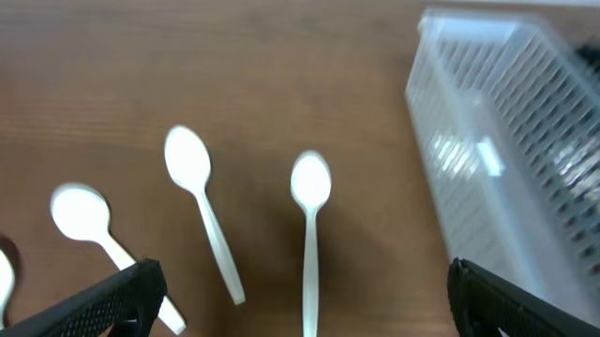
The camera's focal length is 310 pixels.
If the column index for the white spoon at 80,211 were accidentally copied from the white utensil at 186,153, would it be too large or too small, with columns numbered left to right?

Too large

If the white spoon at 80,211 were pulled directly toward the white utensil at 186,153, would it move to the right or left in the image?

Right

Where would the white basket at 502,97 land, bottom or top, once the image is given a quarter-turn clockwise?

Bottom

